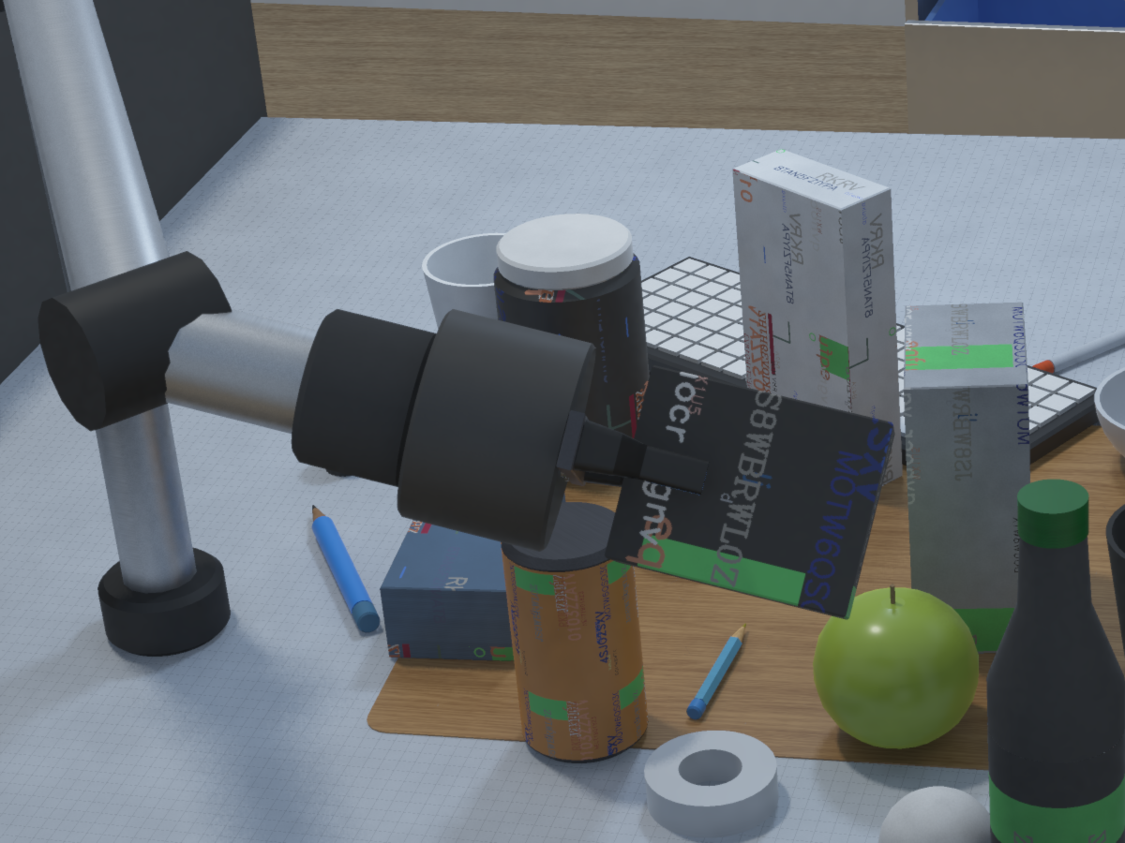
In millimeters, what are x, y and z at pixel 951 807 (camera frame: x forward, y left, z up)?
(1334, -179, -178)

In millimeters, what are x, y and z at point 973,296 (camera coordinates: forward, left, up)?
(1938, -275, 84)

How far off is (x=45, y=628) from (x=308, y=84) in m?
2.605

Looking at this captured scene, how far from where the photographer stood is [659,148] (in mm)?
2219

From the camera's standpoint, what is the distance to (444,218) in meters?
2.135

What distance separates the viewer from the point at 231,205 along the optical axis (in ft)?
7.199

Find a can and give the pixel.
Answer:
(576, 641)

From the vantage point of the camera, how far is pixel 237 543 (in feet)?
5.671

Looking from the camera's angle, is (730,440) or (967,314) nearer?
(730,440)

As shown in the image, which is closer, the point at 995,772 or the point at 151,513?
the point at 995,772

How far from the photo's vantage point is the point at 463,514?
1.097 meters

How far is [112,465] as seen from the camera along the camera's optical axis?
5.192 ft

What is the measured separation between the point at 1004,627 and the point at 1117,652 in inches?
2.43

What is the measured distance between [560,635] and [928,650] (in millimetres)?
183

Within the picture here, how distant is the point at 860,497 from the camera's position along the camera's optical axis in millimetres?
1088

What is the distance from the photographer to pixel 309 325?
1992mm

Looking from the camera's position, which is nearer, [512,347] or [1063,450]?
[512,347]

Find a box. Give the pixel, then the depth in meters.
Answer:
[756, 493], 1.093 meters

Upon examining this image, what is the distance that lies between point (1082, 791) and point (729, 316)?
692 mm
